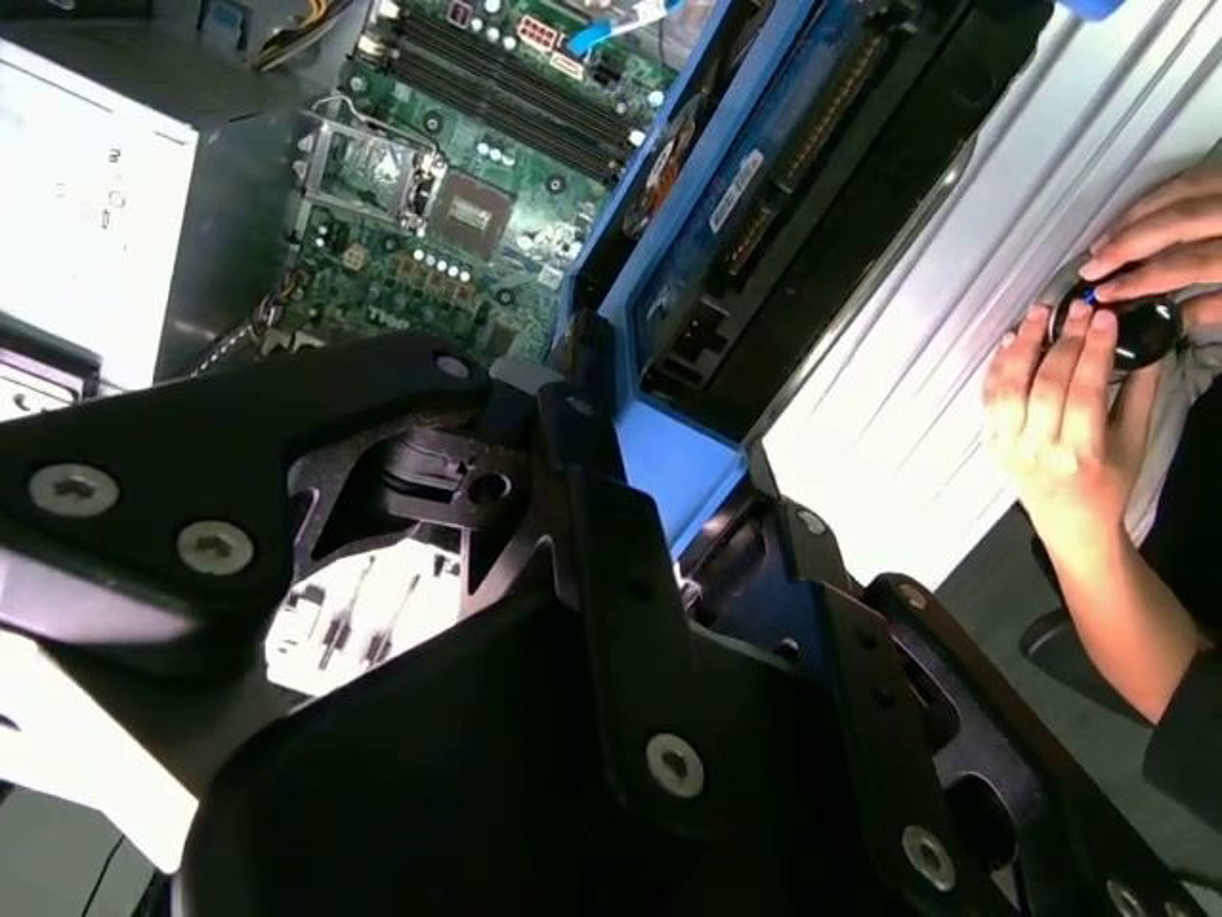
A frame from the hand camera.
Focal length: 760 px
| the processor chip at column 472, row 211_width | 4cm |
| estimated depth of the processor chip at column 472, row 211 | 44cm |
